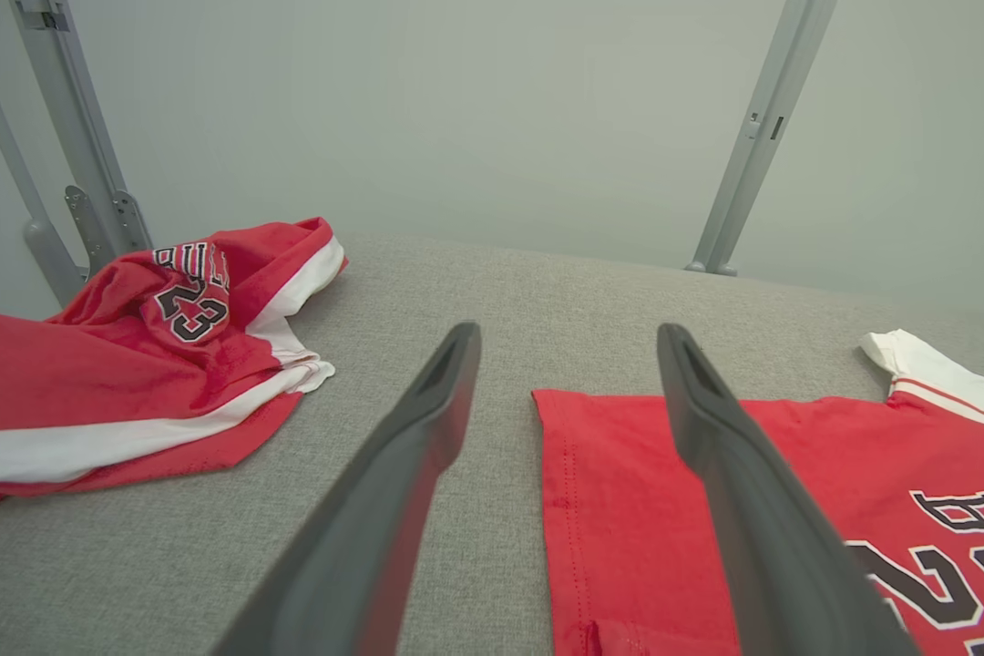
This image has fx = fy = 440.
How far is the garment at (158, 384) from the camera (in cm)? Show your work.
True size ≈ 11.7 cm
Edges: (135, 252), (174, 475)
Apparent size = √((174 − 135)² + (475 − 252)²) = 226 px
Depth = focal length × true size ÷ apparent size = 440 × 11.7 ÷ 226 = 22.8 cm
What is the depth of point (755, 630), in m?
0.059
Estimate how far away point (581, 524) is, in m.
0.222
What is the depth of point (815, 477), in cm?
26.2
